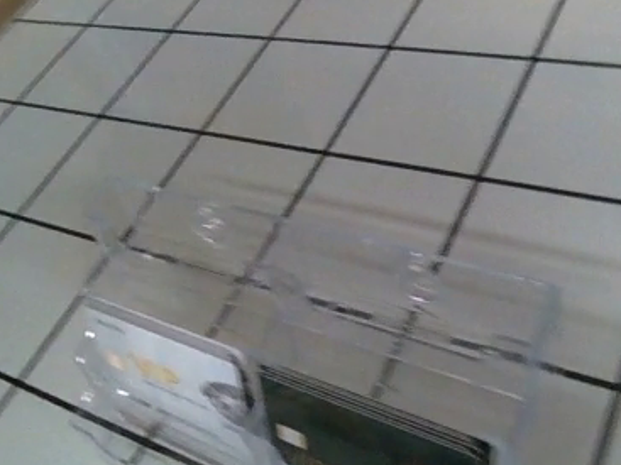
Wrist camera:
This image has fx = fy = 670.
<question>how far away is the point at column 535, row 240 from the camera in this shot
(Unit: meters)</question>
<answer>0.330m from the camera.</answer>
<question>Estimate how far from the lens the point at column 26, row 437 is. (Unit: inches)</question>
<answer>It's about 13.8in away.</answer>
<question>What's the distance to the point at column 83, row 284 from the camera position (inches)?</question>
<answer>Estimated at 16.1in.</answer>
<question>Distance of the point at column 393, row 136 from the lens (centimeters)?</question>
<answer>I'd say 40.8cm.</answer>
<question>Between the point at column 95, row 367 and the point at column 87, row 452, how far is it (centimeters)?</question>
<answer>Just about 4.9cm.</answer>
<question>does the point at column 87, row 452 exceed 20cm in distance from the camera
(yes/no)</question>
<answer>Yes</answer>
